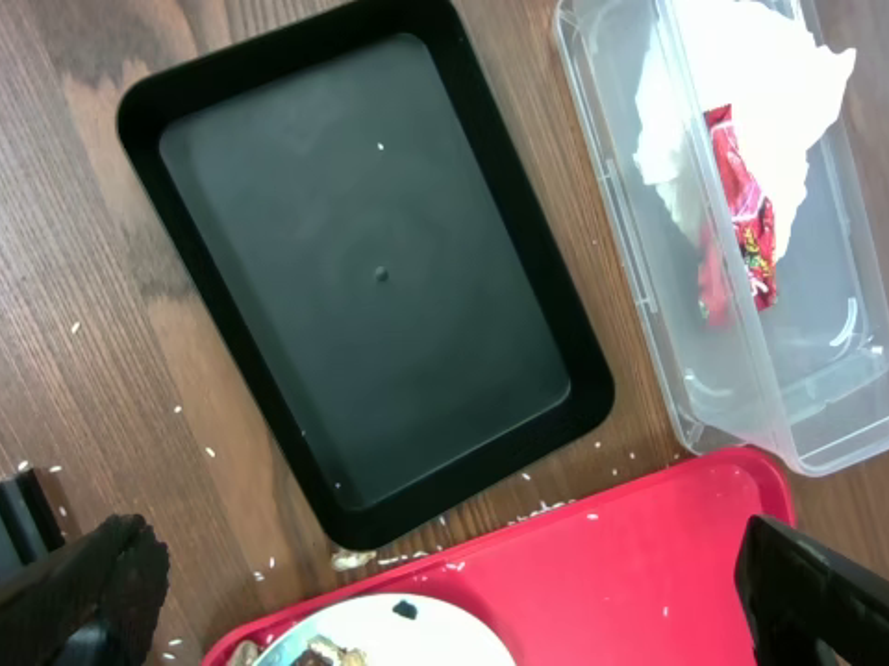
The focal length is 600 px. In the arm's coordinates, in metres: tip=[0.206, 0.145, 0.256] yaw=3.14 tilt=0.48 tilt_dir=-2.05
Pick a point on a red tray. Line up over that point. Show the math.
Red tray: pixel (595, 583)
Where the gripper would land: (345, 375)
Gap right in the picture ~ 0.165 m
Gap up in the picture ~ -0.143 m
Picture right, in the arm's axes = (cos(yaw), sin(yaw)) = (cos(3.14), sin(3.14)) = (-1.000, 0.002)
Picture up, in the arm's axes = (-sin(yaw), cos(yaw)) = (-0.002, -1.000)
Move = gap right * picture right + gap up * picture up = 0.165 * (-1.000, 0.002) + (-0.143) * (-0.002, -1.000) = (-0.165, 0.143) m
New position = tip + move = (0.206, 0.145) + (-0.165, 0.143) = (0.041, 0.288) m
Length of the move = sqrt((-0.165)**2 + 0.143**2) = 0.218 m
Lined up to begin with (within 0.02 m)? 0.218 >= 0.02, so no
